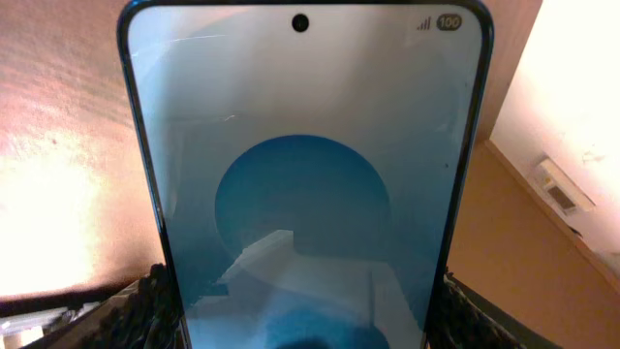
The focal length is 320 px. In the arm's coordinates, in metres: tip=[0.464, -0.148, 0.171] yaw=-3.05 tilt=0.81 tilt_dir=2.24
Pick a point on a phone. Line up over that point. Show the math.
Phone: pixel (304, 100)
Going straight down, the gripper lands at: (307, 286)
Offset right in the picture ≈ 0.015 m
Offset up in the picture ≈ 0.046 m
Picture right, in the arm's axes = (cos(yaw), sin(yaw)) = (cos(-3.05), sin(-3.05)) = (-0.996, -0.091)
Picture up, in the arm's axes = (-sin(yaw), cos(yaw)) = (0.091, -0.996)
Move = offset right × picture right + offset up × picture up = 0.015 × (-0.996, -0.091) + 0.046 × (0.091, -0.996) = (-0.011, -0.047) m
Goal = tip + move = (0.464, -0.148) + (-0.011, -0.047) = (0.453, -0.195) m
Distance to move = √((-0.011)² + (-0.047)²) = 0.048 m
Already lined up (within 0.02 m)? 0.048 ≥ 0.02, so no
